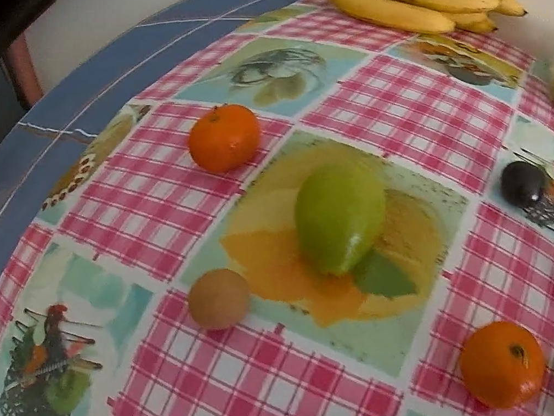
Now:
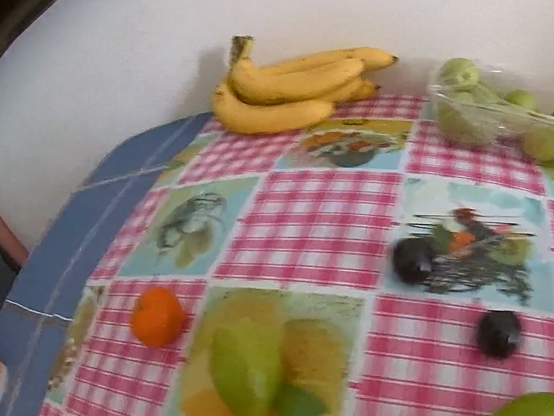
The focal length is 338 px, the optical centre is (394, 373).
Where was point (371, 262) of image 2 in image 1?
[479, 170]
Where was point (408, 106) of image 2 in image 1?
[519, 57]
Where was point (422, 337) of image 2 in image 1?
[519, 256]
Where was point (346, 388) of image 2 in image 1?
[440, 275]
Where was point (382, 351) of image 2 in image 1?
[480, 253]
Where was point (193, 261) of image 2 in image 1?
[277, 102]
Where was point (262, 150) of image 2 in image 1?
[370, 34]
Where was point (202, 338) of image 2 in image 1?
[272, 177]
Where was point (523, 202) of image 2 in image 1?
out of view
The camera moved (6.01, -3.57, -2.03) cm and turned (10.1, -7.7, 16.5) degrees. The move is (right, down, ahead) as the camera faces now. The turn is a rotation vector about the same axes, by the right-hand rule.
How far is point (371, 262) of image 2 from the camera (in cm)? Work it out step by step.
Match in image 1: (479, 170)
Lens distortion: too large to triangulate
Depth ≈ 21.6 cm
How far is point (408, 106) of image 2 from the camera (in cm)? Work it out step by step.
Match in image 1: (519, 57)
Lens distortion: too large to triangulate
Depth ≈ 31.2 cm
